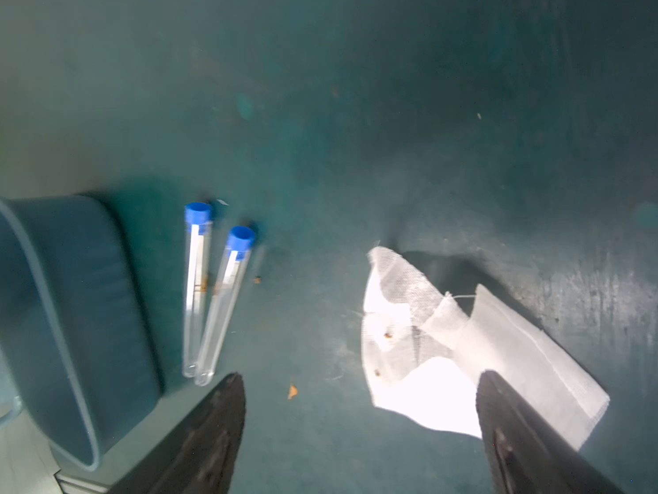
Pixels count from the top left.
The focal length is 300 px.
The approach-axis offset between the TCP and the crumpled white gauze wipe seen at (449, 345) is 0.050 m.
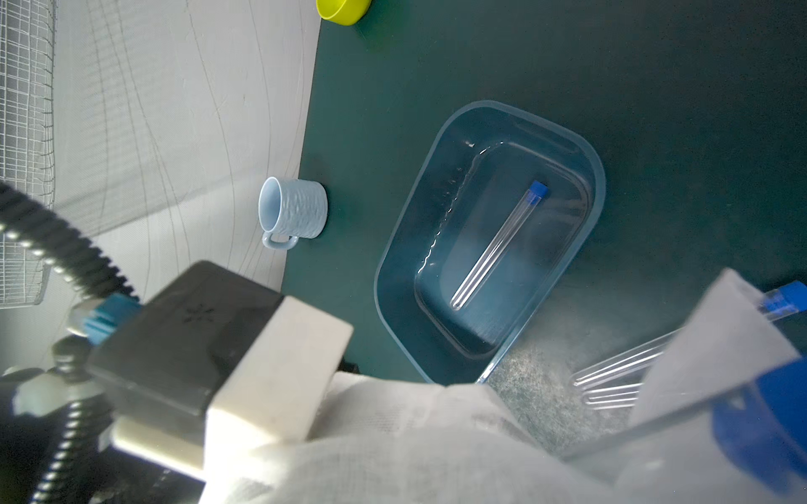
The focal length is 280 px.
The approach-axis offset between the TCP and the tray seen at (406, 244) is 0.241 m.
